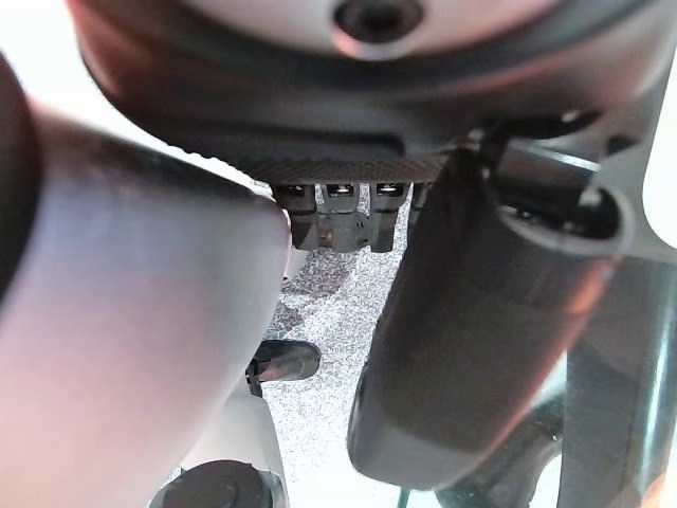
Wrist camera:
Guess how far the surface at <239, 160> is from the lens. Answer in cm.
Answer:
7.1 centimetres
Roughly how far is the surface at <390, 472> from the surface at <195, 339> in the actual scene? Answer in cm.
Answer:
6.3 centimetres
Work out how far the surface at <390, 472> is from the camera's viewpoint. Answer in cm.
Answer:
8.8 centimetres
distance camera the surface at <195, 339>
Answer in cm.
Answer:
7.8 centimetres
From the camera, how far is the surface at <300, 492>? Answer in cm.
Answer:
65.8 centimetres
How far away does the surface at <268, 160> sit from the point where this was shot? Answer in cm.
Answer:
7.2 centimetres
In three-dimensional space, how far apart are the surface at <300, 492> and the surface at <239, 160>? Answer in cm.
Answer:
76.7 centimetres
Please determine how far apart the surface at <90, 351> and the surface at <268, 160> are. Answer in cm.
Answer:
5.1 centimetres
